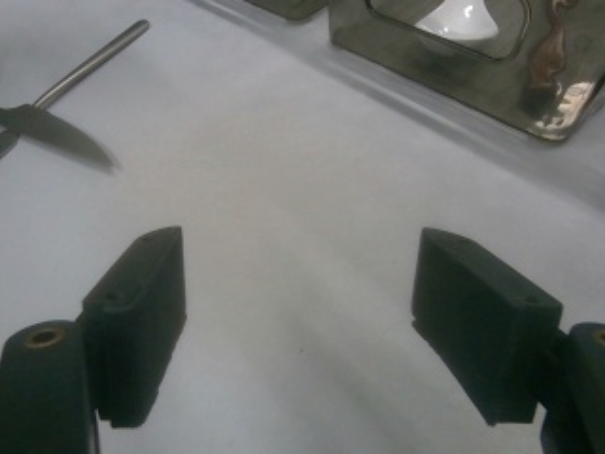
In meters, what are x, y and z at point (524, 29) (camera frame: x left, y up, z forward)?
(-0.090, 0.080, 0.175)

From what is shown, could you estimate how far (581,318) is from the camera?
0.520ft

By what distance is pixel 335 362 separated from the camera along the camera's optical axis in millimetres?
154

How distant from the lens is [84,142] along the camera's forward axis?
23.4 centimetres

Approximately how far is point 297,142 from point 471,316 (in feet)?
0.51

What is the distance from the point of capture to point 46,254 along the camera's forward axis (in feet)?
0.63

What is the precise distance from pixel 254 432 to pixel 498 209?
0.14 metres

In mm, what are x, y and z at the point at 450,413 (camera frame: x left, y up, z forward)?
(-49, -63, 143)

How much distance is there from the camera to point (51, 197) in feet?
0.69

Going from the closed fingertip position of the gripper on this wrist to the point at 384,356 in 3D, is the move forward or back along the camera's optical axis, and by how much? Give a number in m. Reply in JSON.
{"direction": "forward", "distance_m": 0.042}

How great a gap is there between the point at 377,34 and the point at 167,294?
205mm

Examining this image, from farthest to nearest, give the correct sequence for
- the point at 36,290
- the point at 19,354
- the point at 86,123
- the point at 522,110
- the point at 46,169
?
the point at 86,123, the point at 46,169, the point at 522,110, the point at 36,290, the point at 19,354

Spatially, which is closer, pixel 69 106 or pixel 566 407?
pixel 566 407

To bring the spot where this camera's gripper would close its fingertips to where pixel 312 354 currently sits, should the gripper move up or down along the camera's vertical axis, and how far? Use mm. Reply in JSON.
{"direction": "down", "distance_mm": 42}

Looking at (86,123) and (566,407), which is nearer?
(566,407)

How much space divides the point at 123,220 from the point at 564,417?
0.618ft

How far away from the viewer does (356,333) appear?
0.525ft

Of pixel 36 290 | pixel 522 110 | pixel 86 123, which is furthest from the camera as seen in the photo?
pixel 86 123

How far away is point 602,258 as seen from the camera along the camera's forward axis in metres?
0.17

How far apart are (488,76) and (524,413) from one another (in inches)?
6.65

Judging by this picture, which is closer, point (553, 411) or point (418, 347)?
point (553, 411)

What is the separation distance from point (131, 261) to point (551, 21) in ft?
0.58

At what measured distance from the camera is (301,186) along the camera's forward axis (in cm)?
20.4

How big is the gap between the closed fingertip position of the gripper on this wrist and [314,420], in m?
0.07

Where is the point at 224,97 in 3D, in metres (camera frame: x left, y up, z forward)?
(0.048, 0.079, 0.248)

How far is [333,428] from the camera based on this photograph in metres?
0.14

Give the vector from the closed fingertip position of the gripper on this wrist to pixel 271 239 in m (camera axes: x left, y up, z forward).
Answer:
(0.012, 0.001, 0.074)
